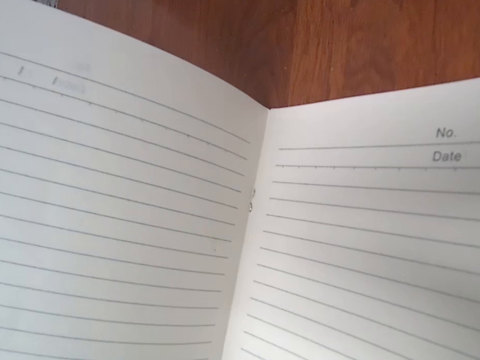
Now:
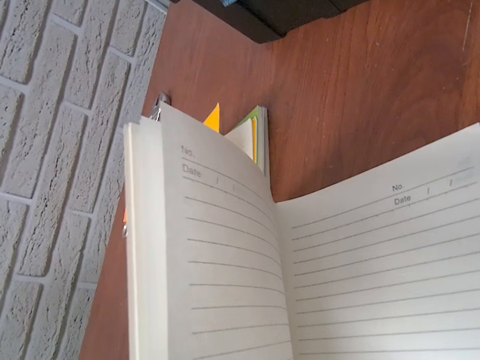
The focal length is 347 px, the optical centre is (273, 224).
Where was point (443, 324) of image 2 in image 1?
[285, 247]
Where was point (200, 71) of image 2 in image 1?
hidden
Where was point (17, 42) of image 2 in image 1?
out of view
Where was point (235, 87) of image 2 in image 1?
hidden
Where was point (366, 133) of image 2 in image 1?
[224, 69]
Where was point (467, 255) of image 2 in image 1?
[302, 177]
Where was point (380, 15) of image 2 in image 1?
out of view
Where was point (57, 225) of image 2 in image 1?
out of view
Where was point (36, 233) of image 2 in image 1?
out of view
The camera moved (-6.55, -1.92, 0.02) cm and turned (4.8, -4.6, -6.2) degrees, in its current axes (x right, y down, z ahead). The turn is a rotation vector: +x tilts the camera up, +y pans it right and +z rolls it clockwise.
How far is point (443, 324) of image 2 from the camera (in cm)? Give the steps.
Same point in image 1: (285, 247)
Lens distortion: small, but non-square pixels can throw off triangulation
Depth ≈ 16.9 cm
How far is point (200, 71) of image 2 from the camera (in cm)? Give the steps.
Same point in image 1: hidden, so can't triangulate
Depth ≈ 44.3 cm
